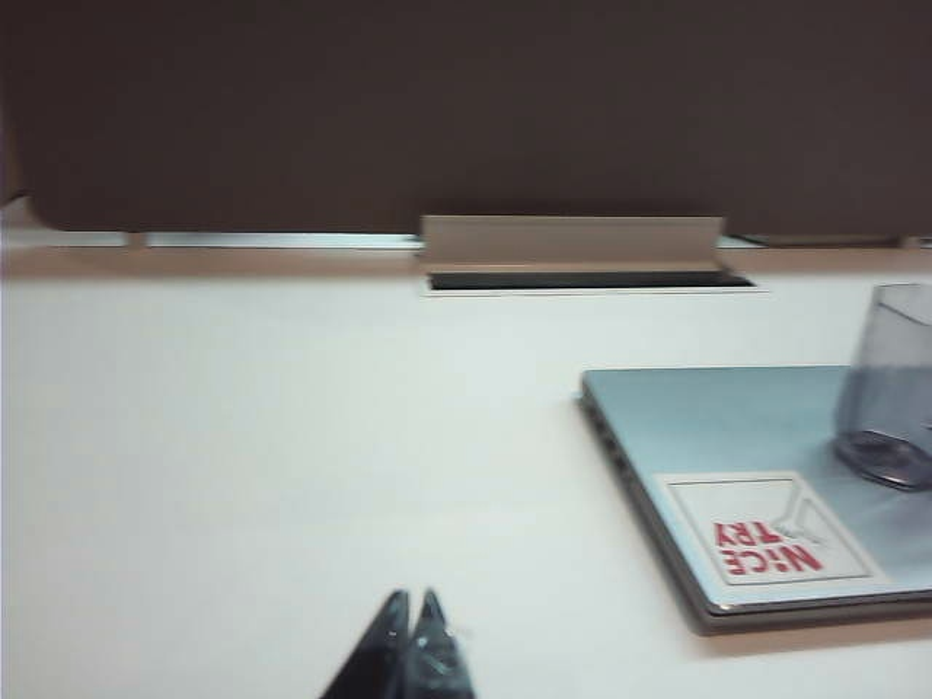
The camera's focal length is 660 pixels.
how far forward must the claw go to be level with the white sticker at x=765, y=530 19.9 centimeters.
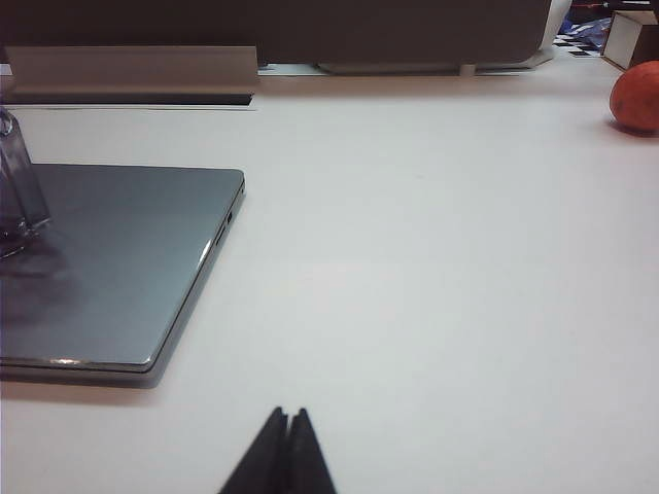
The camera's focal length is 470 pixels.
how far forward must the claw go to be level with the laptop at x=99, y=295 16.5 centimeters.
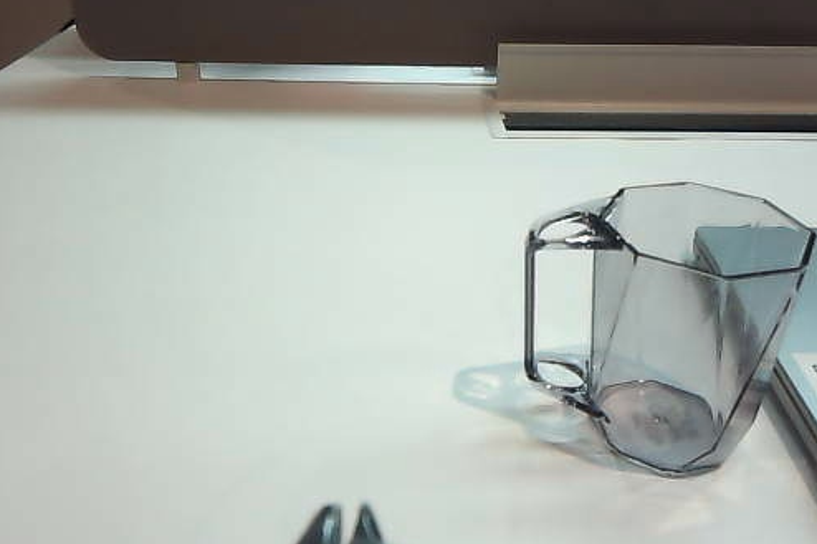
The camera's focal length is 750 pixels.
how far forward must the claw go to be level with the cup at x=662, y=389 16.6 centimeters.
